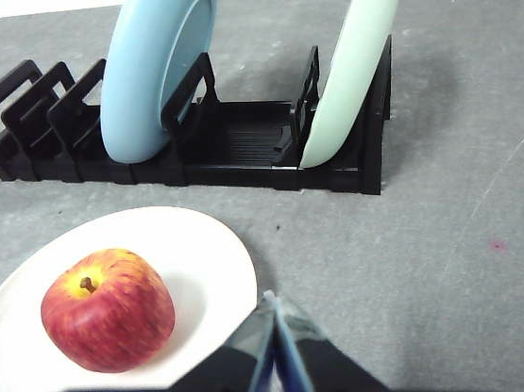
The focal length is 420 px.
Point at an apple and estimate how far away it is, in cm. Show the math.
Pixel: (108, 310)
Edge pixels: (68, 270), (152, 354)
Size in the image = √((152 - 68)² + (354 - 270)²) = 119 px
Physical size ≈ 7.2 cm
Depth = focal length × physical size / size in the image = 420 × 7.2 / 119 = 25.4 cm
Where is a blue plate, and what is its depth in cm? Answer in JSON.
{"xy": [160, 35], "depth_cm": 29.1}
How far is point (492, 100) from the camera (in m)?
0.40
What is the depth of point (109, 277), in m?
0.25
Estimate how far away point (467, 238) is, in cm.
30.4
